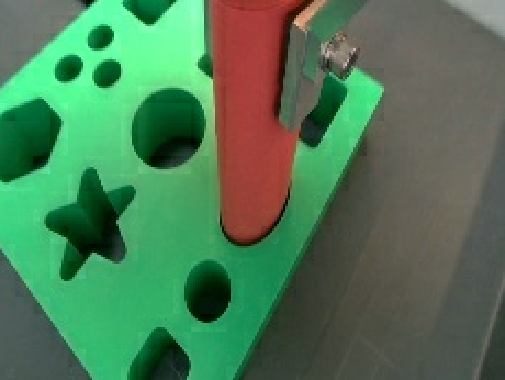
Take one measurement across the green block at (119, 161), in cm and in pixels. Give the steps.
Actual size ≈ 23.3 cm
Opposite edges: (6, 85), (288, 276)
Size in pixels = √((288 - 6)² + (276 - 85)²) = 341 px
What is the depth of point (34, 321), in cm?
23.8
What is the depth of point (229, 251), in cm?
20.7
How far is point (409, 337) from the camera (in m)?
0.233
